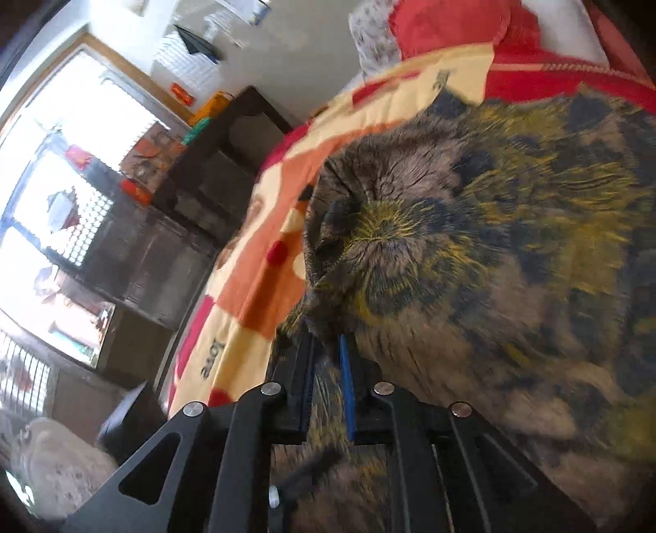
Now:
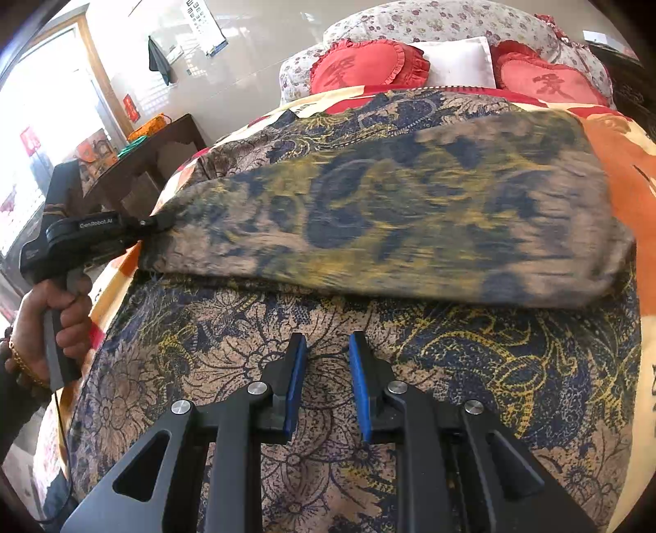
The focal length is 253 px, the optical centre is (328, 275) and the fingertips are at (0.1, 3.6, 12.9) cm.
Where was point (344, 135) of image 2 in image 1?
[580, 167]
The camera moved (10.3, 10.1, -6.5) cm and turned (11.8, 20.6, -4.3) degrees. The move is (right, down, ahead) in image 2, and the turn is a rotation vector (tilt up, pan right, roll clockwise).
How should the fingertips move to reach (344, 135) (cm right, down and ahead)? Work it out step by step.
Same point in image 1: (580, 167)
Lens distortion: large, but it mostly cancels out here
With the camera's turn undone = (580, 167) rotated by (-11.8, -20.6, 4.3) degrees = (439, 252)
Parallax in y = 252 - 135 = 117 px
Pixels from centre = 252 - 275 = -23 px
Depth = (focal length · move down - pixels from centre · move ahead) / parallax = (253 · 10.1 - (-23) · (-6.5)) / 117 = (2555.3 - 149.5) / 117 = 2405.8 / 117 = 20.6 cm
Right of the camera ≈ 1.4 cm
Down from the camera ≈ -12.8 cm
Offset = (right, down, depth) - fingertips = (1.4, -12.8, 20.6) - (0.1, 3.6, 12.9) = (1.3, -16.4, 7.7) cm
Is that point where the fingertips would close? no
